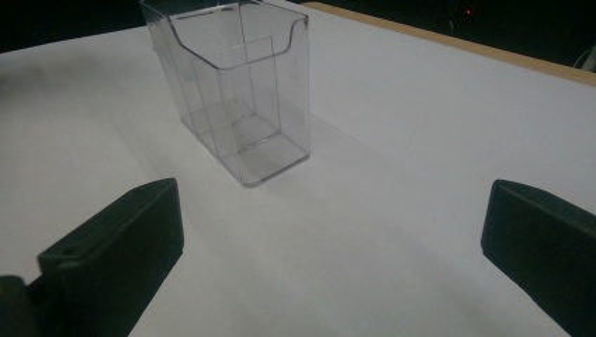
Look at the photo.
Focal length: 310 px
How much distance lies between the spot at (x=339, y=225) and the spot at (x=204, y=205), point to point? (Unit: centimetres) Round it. about 9 centimetres
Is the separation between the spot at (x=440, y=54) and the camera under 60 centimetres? yes
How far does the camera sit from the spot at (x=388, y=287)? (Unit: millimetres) about 157 millimetres
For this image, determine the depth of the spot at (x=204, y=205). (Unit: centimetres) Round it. about 20 centimetres
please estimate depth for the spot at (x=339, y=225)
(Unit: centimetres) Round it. about 19 centimetres
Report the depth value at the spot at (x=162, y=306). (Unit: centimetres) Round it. about 15 centimetres
